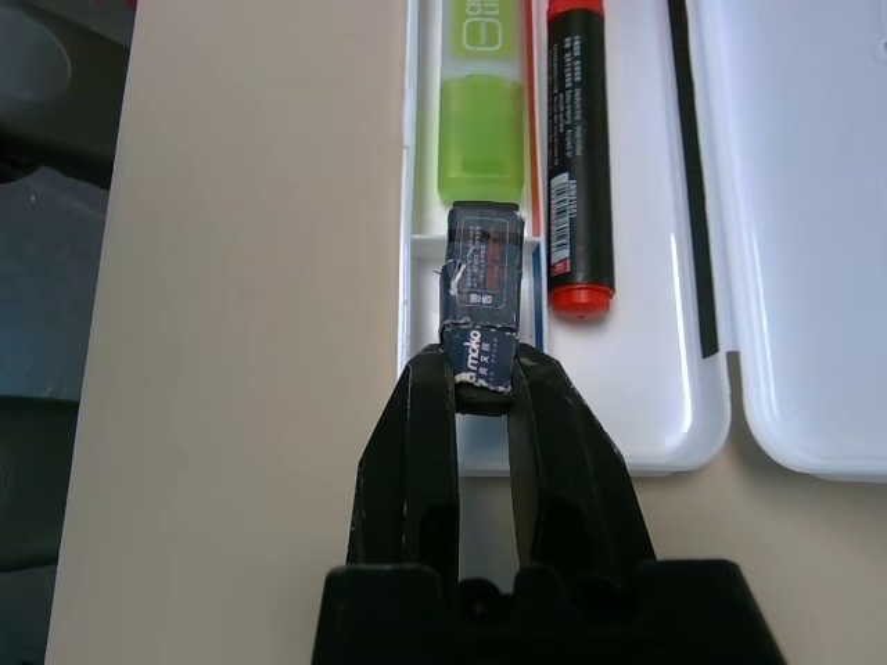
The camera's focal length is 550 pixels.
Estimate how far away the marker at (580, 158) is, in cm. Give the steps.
Real size ≈ 1.7 cm
Edges: (549, 160), (609, 158)
Size in pixels = √((609 - 549)² + (160 - 158)²) = 60 px
Distance = focal length × real size / size in pixels = 550 × 1.7 / 60 = 15.6 cm
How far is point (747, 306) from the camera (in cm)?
14.5
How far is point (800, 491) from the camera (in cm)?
14.8
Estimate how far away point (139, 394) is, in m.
0.149
